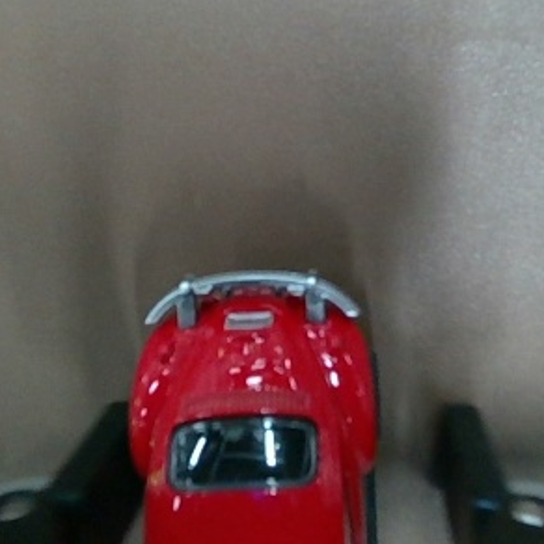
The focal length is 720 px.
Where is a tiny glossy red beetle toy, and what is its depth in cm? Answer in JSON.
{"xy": [250, 472], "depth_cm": 11.3}
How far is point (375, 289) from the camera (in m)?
0.146
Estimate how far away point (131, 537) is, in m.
0.151
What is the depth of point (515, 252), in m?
0.145
